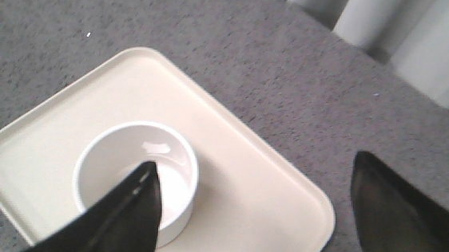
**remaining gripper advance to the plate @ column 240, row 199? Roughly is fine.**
23 cm

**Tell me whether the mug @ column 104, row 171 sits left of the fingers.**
yes

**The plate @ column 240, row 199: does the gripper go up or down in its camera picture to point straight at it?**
down

